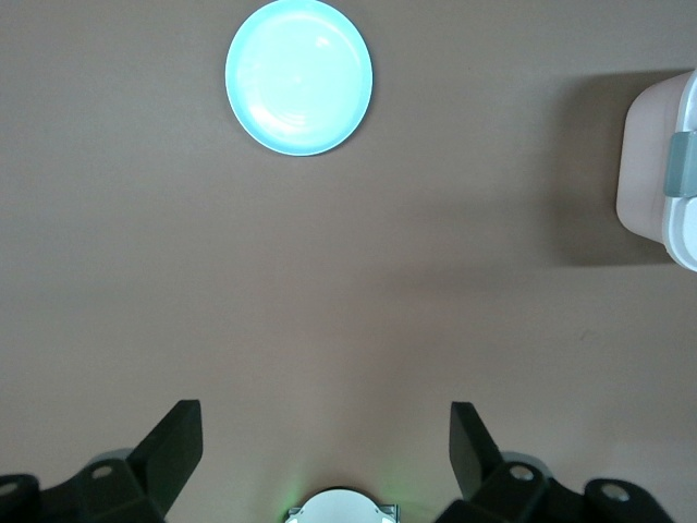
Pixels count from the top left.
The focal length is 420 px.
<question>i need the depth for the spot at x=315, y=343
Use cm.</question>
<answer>Close to 63.9 centimeters.</answer>
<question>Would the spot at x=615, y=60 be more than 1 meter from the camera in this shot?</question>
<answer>no</answer>
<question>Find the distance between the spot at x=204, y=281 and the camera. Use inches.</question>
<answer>The camera is 24.2 inches from the spot at x=204, y=281.</answer>
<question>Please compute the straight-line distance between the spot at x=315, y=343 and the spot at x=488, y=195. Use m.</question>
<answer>approx 0.330 meters</answer>
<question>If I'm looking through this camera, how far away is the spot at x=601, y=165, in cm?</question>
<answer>Its depth is about 57.2 centimeters.</answer>
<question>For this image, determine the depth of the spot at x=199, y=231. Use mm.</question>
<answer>I'd say 597 millimeters.</answer>
